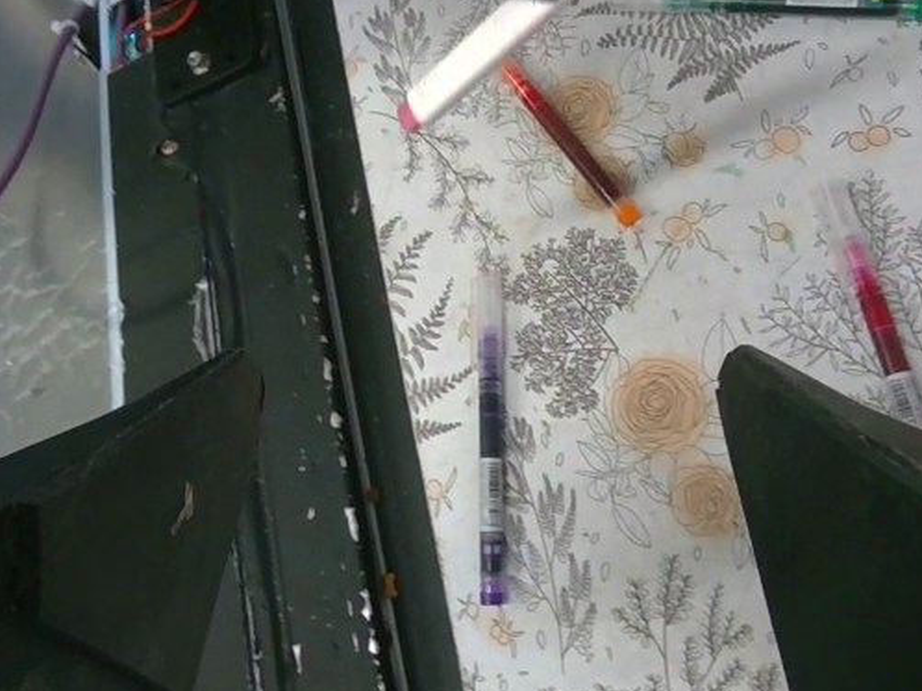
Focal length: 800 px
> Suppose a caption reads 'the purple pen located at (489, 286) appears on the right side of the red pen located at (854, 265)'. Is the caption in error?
yes
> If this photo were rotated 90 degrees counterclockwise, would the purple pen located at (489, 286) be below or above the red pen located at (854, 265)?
below
